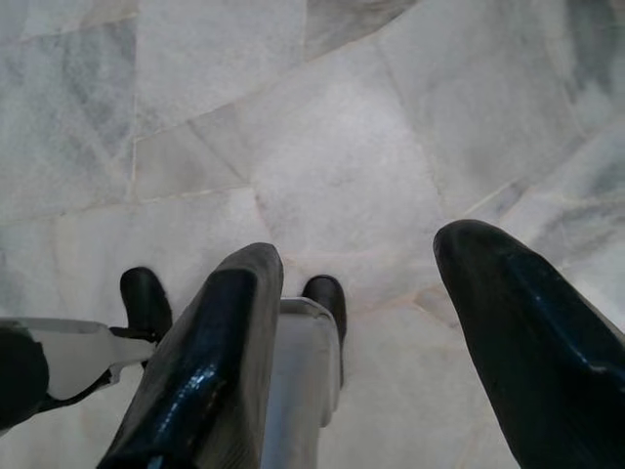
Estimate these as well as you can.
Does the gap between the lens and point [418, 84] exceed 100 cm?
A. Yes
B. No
B. No
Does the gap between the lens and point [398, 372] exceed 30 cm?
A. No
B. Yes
B. Yes
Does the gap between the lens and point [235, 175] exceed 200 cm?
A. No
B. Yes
A. No
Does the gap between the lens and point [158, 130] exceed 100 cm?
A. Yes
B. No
B. No
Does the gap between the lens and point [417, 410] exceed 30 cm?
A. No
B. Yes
B. Yes
